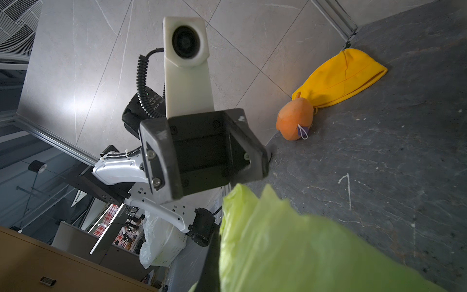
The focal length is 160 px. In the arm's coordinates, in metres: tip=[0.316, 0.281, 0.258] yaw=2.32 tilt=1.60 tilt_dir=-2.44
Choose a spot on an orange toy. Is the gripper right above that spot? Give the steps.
Orange toy: pixel (294, 123)
Where the gripper would land: below the image
Error right in the image ≈ 0.084 m
Error up in the image ≈ 0.370 m
Image right, in the arm's axes = (cos(yaw), sin(yaw)) = (cos(2.32), sin(2.32)) = (-0.681, 0.732)
Image up, in the arm's axes = (-sin(yaw), cos(yaw)) = (-0.732, -0.681)
Move = error right × image right + error up × image up = 0.084 × (-0.681, 0.732) + 0.370 × (-0.732, -0.681) = (-0.328, -0.190) m
New position = tip + move = (0.316, 0.281) + (-0.328, -0.190) = (-0.012, 0.091) m
Distance to move = √((-0.328)² + (-0.190)²) = 0.379 m
Lined up (within 0.02 m)? 0.379 ≥ 0.02, so no
